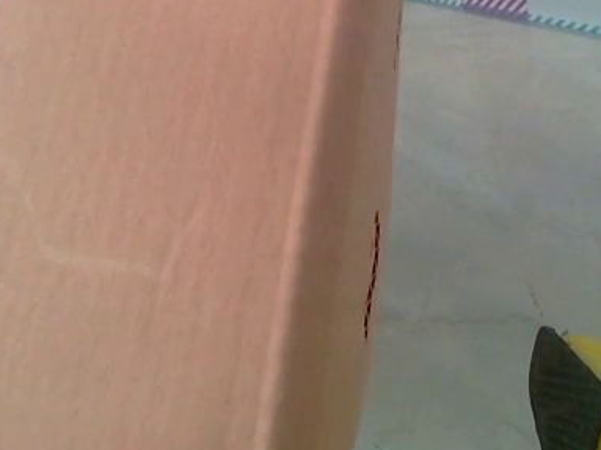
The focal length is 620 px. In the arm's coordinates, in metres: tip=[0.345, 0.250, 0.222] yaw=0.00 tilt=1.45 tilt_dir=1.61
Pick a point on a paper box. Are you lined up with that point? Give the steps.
Paper box: at (171, 152)
Spot straight below the gripper: below the image
Error right in the image ~ -0.002 m
Error up in the image ~ -0.015 m (measured in the arm's xy plane; from this camera angle, the point appears above the landing spot)
Image right, in the arm's axes = (cos(yaw), sin(yaw)) = (cos(0.00), sin(0.00)) = (1.000, 0.000)
Image up, in the arm's axes = (-sin(yaw), cos(yaw)) = (0.000, 1.000)
Move = error right * image right + error up * image up = -0.002 * (1.000, 0.000) + (-0.015) * (0.000, 1.000) = (-0.002, -0.015) m
Target = tip + move = (0.345, 0.250) + (-0.002, -0.015) = (0.343, 0.235) m
Length of the move = sqrt((-0.002)**2 + (-0.015)**2) = 0.015 m
Lined up (within 0.02 m)? 0.015 < 0.02, so yes
